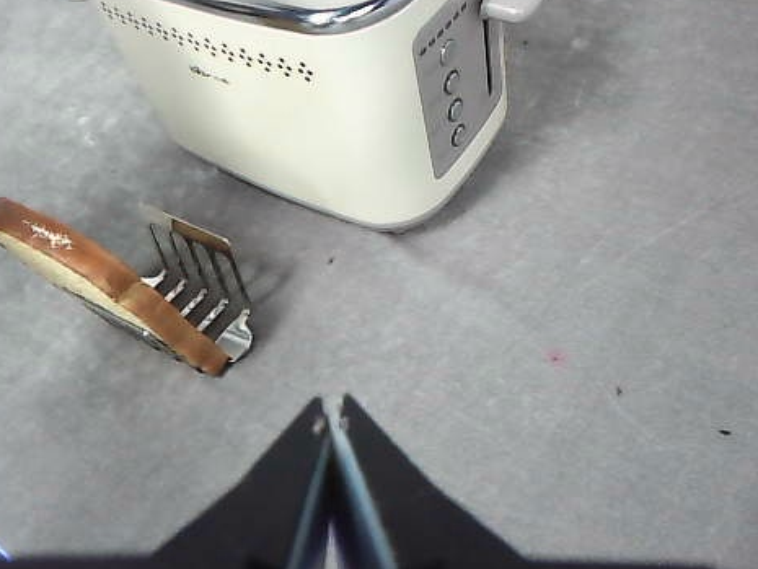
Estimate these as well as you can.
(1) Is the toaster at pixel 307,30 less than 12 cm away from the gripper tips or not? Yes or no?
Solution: No
